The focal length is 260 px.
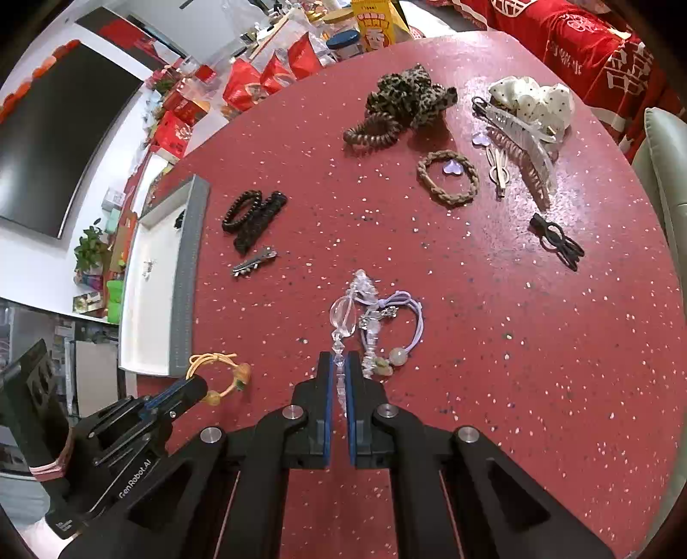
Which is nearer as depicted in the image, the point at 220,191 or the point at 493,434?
the point at 493,434

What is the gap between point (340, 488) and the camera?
0.600 ft

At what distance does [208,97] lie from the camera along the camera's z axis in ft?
1.948

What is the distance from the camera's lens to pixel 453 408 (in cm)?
16.5

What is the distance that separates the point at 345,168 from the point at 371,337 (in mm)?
171

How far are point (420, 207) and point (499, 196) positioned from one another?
7.1cm

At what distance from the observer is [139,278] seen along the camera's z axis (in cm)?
40.2

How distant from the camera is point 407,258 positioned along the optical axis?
0.671ft

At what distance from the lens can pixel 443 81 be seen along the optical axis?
223 millimetres

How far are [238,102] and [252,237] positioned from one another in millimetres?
513

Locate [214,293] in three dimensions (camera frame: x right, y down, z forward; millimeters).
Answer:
(-147, 0, 295)

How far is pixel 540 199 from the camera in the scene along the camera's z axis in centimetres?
16.2

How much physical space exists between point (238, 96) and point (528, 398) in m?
0.781

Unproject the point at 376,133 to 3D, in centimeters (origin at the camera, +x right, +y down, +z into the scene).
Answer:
(4.3, -16.8, 24.0)

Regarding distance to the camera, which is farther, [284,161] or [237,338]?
[284,161]

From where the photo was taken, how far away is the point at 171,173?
459mm

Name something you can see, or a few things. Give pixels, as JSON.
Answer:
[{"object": "clear bead bracelet", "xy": [348, 310]}, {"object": "yellow cord bracelet", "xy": [219, 374]}, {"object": "purple hair tie", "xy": [399, 327]}]

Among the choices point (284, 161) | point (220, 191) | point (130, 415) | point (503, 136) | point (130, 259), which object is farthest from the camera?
point (130, 259)
